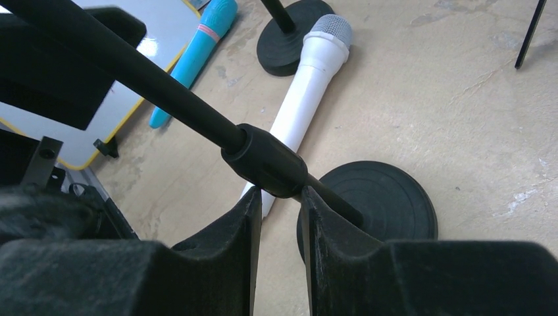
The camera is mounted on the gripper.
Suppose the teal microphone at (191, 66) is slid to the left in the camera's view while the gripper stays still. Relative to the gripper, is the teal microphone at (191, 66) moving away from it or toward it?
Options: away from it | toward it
away from it
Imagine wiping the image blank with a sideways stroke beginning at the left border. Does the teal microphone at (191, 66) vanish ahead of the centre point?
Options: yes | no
yes
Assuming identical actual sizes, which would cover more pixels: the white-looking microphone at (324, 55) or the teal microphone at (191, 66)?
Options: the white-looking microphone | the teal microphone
the white-looking microphone
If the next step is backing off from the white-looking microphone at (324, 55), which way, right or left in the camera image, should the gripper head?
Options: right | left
left
